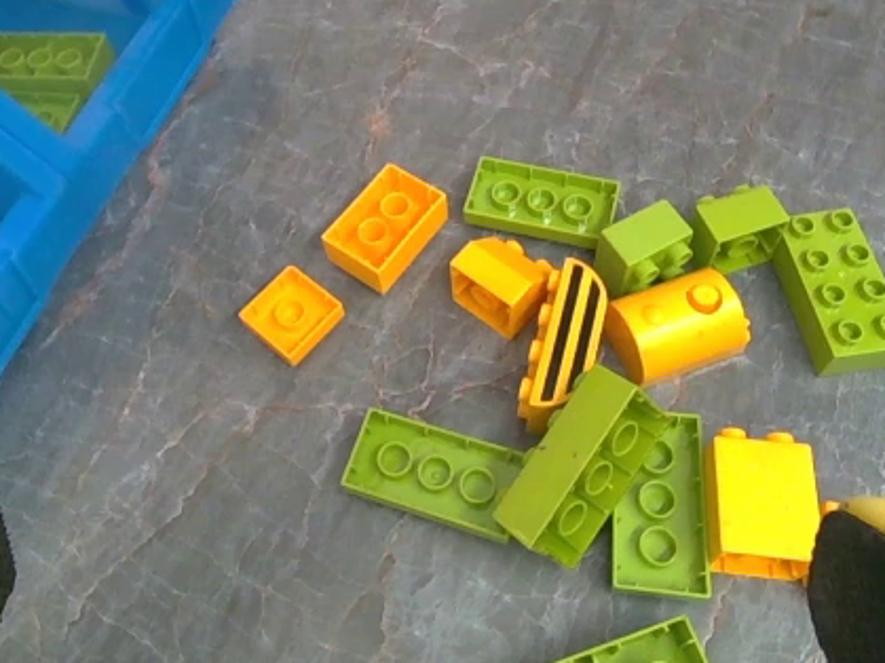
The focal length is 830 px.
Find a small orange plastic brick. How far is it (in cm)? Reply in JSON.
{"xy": [294, 313], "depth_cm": 35.2}
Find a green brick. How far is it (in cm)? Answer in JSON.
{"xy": [581, 471], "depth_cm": 27.1}
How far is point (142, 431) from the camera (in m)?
0.338
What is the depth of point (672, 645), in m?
0.265
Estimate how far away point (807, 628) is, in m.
0.276
